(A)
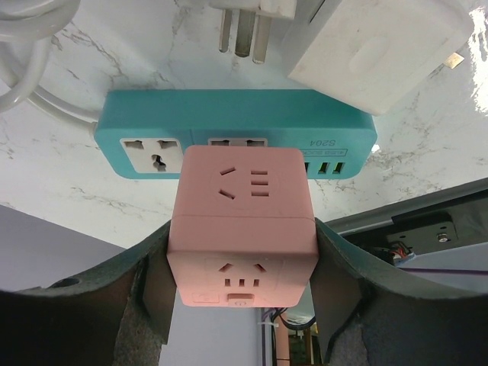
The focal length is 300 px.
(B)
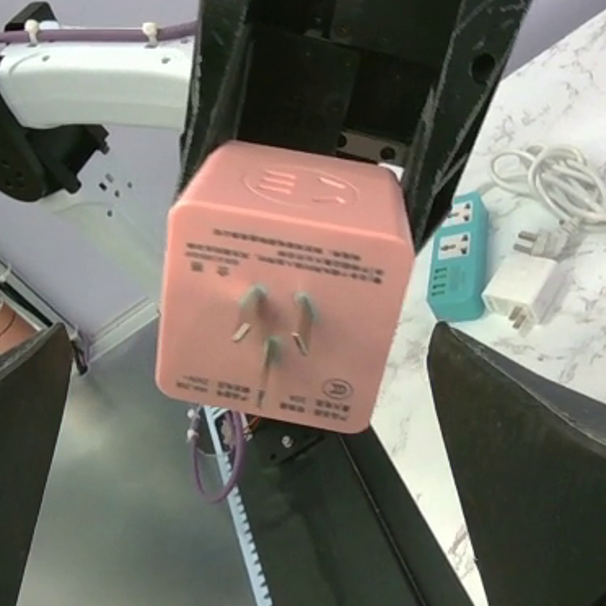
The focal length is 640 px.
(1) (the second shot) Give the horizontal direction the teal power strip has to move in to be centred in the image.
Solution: Left.
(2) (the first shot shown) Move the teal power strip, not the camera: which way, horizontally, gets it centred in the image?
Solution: Right.
